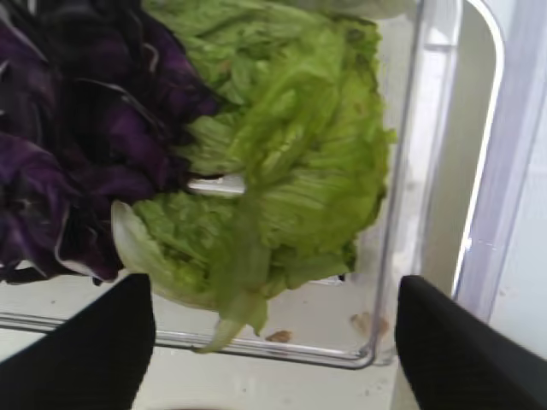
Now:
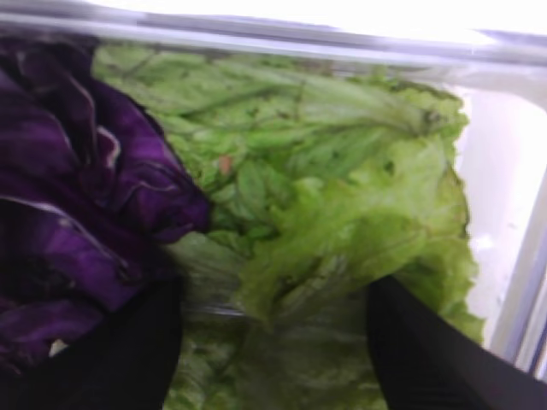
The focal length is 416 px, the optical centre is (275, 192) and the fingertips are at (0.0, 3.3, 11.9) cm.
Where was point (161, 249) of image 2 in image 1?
[183, 129]
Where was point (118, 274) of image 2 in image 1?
[156, 138]
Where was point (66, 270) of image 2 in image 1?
[122, 145]
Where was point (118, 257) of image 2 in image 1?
[157, 120]
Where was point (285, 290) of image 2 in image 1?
[264, 156]
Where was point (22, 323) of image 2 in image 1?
[94, 178]
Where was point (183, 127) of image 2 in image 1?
[197, 43]
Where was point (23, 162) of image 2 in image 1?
[98, 65]
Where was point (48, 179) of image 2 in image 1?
[114, 79]
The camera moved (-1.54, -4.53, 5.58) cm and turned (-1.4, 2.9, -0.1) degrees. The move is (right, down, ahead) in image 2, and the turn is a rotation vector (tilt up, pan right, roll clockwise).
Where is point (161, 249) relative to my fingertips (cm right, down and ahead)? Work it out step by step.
Match in image 1: (183, 129)
Lens distortion: small
Without the rotation = (183, 129) rotated by (1.4, -2.9, 0.1) degrees = (160, 118)
Parallax in y = 118 - 249 = -131 px
Pixels from centre = 118 - 192 = -74 px
Depth = (focal length × move down - pixels from centre × move ahead) / parallax = (416 × (-4.53) - (-74) × 5.58) / (-131) = (-1884.48 - (-412.92)) / (-131) = -1471.56 / (-131) = 11.2 cm
Right of the camera = (x - centre x) × depth / focal length = (161 - 275) × 11.2 / 416 = -3.1 cm
Down from the camera = (y - centre y) × depth / focal length = (249 - 192) × 11.2 / 416 = 1.5 cm
Offset = (right, down, depth) - fingertips = (-3.1, 1.5, 11.2) - (0.0, 3.3, 11.9) = (-3.1, -1.8, -0.7) cm
Between the fingers? no
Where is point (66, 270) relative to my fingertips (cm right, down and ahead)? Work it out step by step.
Match in image 1: (122, 145)
Lens distortion: small
Without the rotation = (122, 145) rotated by (1.4, -2.9, 0.1) degrees = (97, 133)
Parallax in y = 133 - 270 = -137 px
Pixels from centre = 133 - 192 = -59 px
Depth = (focal length × move down - pixels from centre × move ahead) / parallax = (416 × (-4.53) - (-59) × 5.58) / (-137) = (-1884.48 - (-329.22)) / (-137) = -1555.26 / (-137) = 11.4 cm
Right of the camera = (x - centre x) × depth / focal length = (66 - 275) × 11.4 / 416 = -5.7 cm
Down from the camera = (y - centre y) × depth / focal length = (270 - 192) × 11.4 / 416 = 2.1 cm
Offset = (right, down, depth) - fingertips = (-5.7, 2.1, 11.4) - (0.0, 3.3, 11.9) = (-5.7, -1.2, -0.5) cm
Between the fingers? no
